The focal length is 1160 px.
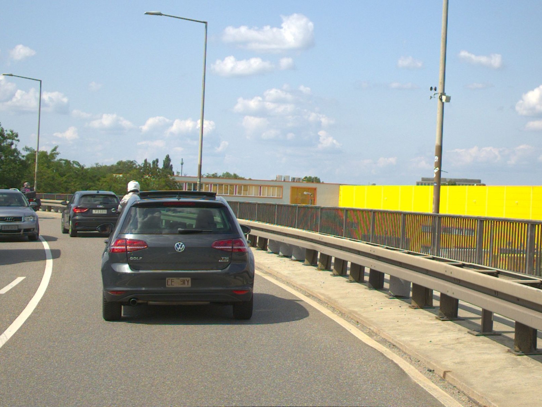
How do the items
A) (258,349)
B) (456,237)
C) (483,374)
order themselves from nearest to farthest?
1. (483,374)
2. (258,349)
3. (456,237)

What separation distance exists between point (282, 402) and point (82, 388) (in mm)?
1672

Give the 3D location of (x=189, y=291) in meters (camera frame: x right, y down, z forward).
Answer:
(-0.85, 0.92, 12.22)

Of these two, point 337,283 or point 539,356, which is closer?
point 539,356

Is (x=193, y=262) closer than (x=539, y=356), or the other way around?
(x=539, y=356)

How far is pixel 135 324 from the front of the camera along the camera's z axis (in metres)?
12.9

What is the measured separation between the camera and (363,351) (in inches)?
421

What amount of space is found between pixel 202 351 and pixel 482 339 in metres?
2.61

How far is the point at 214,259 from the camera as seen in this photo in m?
12.2

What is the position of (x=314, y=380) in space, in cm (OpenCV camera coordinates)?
(34, 139, 922)

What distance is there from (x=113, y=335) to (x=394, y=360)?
10.5 ft

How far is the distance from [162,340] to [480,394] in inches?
167

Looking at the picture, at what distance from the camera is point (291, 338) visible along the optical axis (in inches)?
465

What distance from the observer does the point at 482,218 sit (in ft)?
68.1

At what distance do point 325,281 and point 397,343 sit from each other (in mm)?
6777

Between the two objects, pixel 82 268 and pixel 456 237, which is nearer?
pixel 82 268

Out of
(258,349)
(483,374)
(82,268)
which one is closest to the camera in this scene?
(483,374)

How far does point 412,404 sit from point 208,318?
5.60 m

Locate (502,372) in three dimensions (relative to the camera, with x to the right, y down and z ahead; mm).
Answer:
(1819, 1318, 9095)

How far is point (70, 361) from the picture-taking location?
33.7 feet

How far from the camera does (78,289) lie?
56.8 ft

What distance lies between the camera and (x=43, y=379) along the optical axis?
30.3 ft

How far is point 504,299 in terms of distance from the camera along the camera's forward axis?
387 inches
